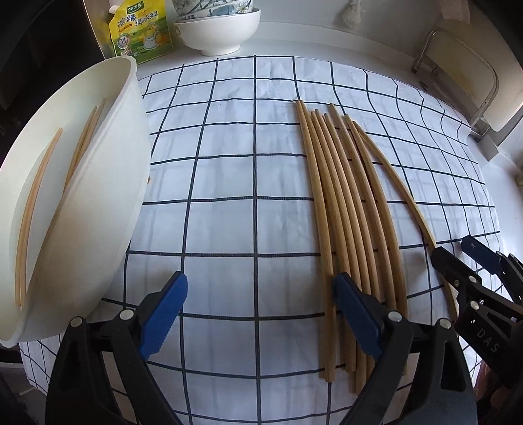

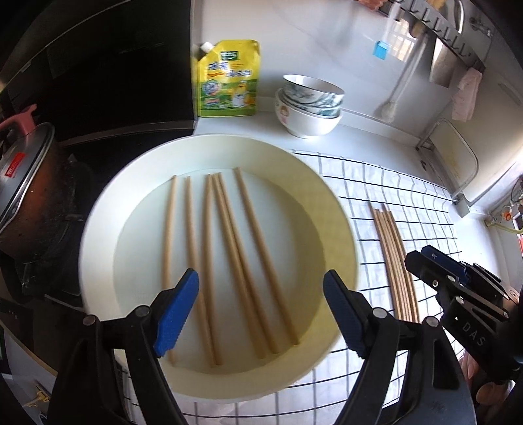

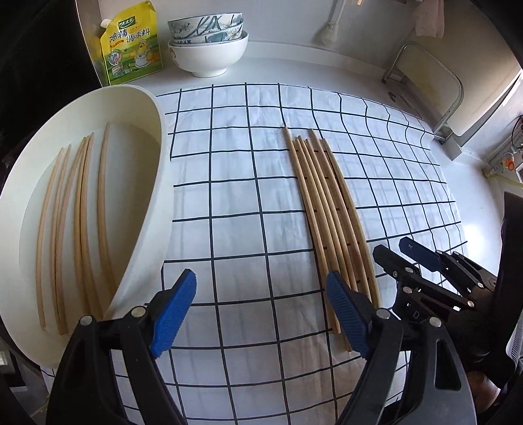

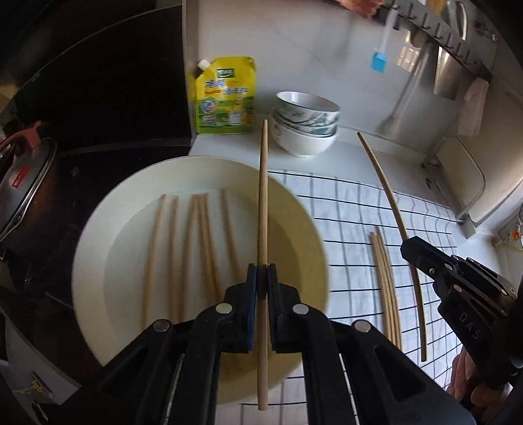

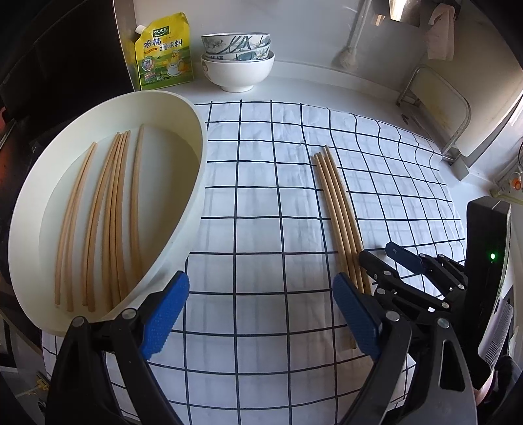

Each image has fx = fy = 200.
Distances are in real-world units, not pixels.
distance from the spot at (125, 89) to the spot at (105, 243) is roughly 35.4 centimetres
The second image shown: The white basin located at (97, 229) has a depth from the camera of 16.7 centimetres.
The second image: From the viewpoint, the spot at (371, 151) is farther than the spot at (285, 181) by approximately 15.7 centimetres.
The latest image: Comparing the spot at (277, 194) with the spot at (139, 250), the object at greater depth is the spot at (277, 194).
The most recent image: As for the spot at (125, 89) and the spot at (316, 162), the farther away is the spot at (125, 89).
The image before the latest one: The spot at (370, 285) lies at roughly 25.8 centimetres from the camera.
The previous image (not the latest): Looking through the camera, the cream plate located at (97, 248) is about 19.4 centimetres away.
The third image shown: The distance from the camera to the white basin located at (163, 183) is 11.0 centimetres.
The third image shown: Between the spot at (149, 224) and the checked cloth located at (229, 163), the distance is 13.1 centimetres.
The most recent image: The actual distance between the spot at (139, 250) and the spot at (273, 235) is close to 13.2 centimetres.
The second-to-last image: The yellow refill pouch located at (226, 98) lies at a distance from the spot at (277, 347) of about 42.9 centimetres.
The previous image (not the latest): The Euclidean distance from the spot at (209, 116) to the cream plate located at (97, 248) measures 33.3 centimetres.
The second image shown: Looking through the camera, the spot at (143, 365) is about 4.2 centimetres away.
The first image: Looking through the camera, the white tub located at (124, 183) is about 9.4 centimetres away.
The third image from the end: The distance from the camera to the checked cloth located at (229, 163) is 20.8 centimetres.
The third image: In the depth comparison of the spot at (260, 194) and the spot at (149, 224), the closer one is the spot at (149, 224).
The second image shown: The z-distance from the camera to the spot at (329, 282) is 10.5 centimetres.
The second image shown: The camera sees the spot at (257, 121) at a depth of 40.7 centimetres.
